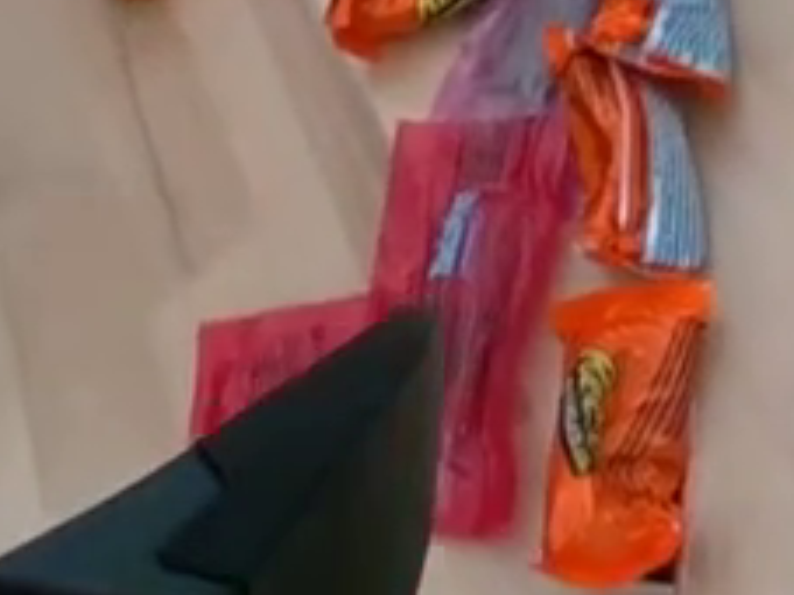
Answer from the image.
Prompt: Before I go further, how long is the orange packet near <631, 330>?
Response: 3 inches

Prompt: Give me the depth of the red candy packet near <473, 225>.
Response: 12 inches

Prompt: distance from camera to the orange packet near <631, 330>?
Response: 10 inches

